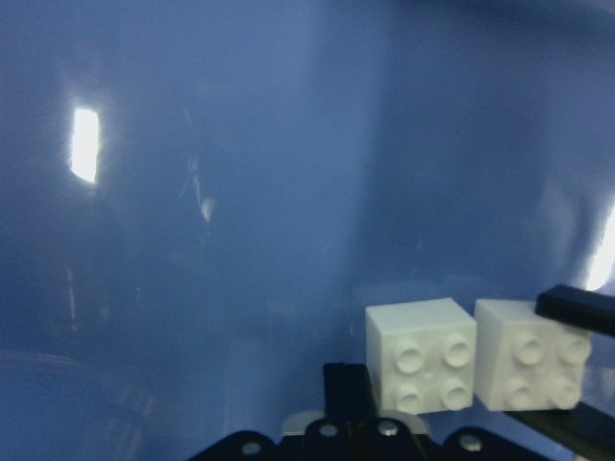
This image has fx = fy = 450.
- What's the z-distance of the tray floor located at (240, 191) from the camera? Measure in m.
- 0.147 meters
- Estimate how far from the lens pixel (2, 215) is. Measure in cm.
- 13.7 centimeters
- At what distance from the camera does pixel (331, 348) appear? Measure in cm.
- 17.3 centimeters
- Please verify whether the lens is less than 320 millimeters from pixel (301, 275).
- yes
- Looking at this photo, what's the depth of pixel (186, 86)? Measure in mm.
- 133 millimeters
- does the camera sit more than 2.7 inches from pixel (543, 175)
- yes
